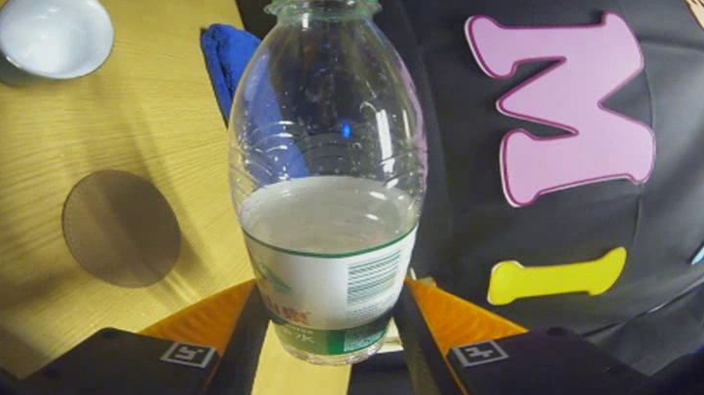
Could you check which is nearer to the camera, the coaster at (121,227) or the spot at pixel (464,243)? Answer: Pretty sure it's the coaster at (121,227).
whats closer to the camera the spot at pixel (191,354) or the spot at pixel (448,269) Answer: Going with the spot at pixel (191,354).
What distance is the spot at pixel (550,140) from the camera at (cm)? Answer: I'd say 40.4cm.
What depth would a depth sensor at the camera report for the spot at pixel (123,205) (cm)? Answer: Around 16.4cm.
